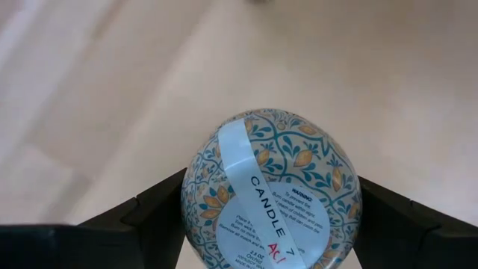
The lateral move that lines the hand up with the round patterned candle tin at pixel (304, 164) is 8 millimeters right.
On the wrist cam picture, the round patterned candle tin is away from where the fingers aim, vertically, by 24 millimeters up.
